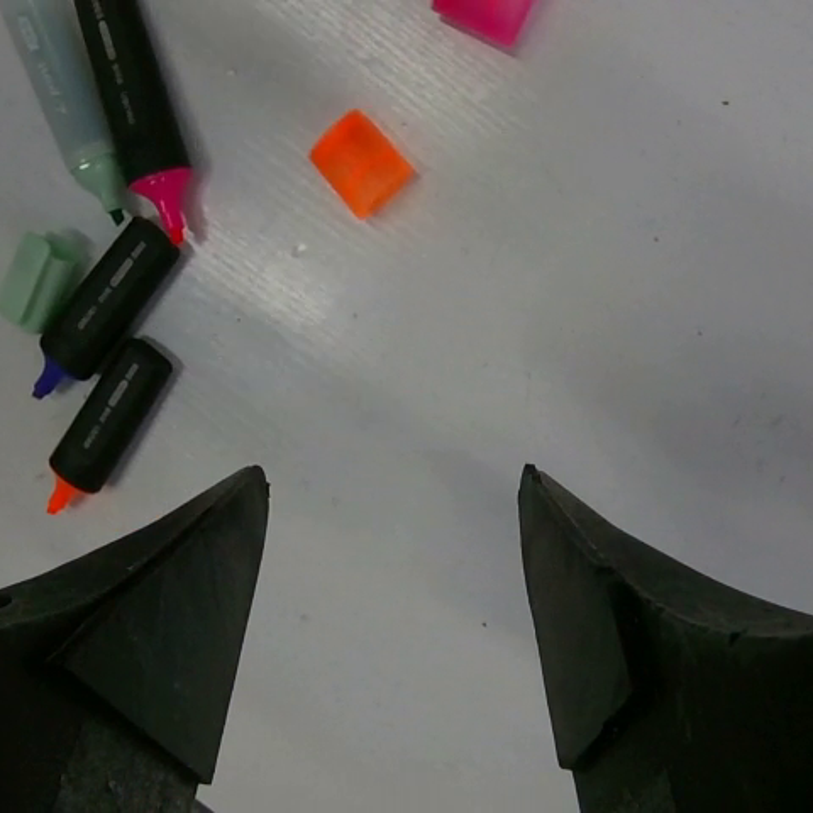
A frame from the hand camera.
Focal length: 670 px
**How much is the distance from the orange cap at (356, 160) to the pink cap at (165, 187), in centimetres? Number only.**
7.9

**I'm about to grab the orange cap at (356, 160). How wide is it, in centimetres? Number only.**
3.3

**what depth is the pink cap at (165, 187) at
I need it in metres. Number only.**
0.261

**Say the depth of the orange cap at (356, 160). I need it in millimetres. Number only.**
244

